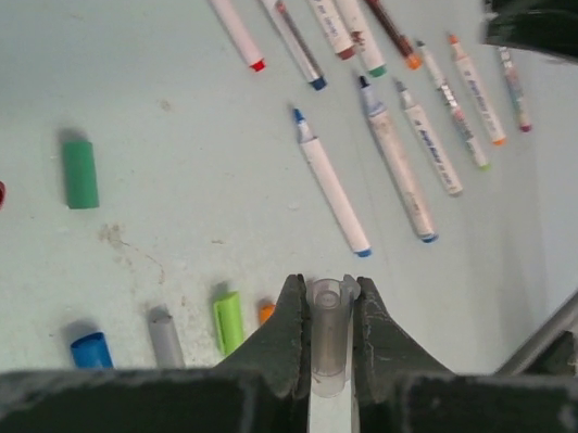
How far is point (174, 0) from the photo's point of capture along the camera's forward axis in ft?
0.812

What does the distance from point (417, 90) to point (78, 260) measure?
261mm

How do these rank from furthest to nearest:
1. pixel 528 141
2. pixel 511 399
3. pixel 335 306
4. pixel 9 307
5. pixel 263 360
pixel 528 141 → pixel 9 307 → pixel 335 306 → pixel 263 360 → pixel 511 399

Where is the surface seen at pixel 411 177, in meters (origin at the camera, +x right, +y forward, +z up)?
(0.091, 0.341, 0.029)

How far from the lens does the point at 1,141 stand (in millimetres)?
212

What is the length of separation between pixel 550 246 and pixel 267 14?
0.407m

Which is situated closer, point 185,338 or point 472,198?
point 185,338

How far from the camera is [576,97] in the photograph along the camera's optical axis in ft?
1.661

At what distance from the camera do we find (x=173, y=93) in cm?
25.0

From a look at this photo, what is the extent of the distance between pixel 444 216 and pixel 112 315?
26.6 cm

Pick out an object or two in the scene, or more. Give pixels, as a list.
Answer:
- clear cap (326, 332)

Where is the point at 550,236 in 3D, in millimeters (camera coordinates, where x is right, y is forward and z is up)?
(294, 495, -22)

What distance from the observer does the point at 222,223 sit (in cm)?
27.0

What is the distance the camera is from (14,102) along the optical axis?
0.213 metres

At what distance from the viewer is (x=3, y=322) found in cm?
21.6

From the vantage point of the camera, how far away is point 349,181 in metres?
0.322

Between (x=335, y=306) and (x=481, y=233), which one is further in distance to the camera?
(x=481, y=233)

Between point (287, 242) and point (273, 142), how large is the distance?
6.2 centimetres
